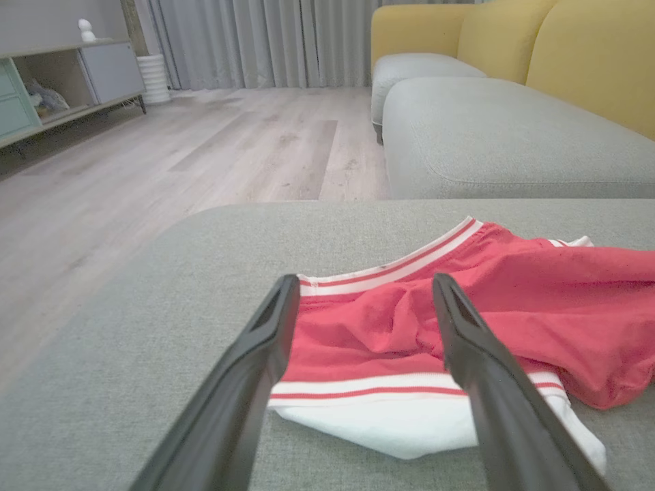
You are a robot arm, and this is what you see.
For point [92, 38] and point [53, 48], whose distance to the camera is larger?
Point [92, 38].
For point [98, 33] and point [402, 299], whose distance to the camera is larger?
Point [98, 33].
For point [615, 334] and point [150, 287], whose distance to the camera is larger?
Point [150, 287].
What's the camera depth reading for point [489, 391], in millimeters?
Point [489, 391] sits about 64 mm away.
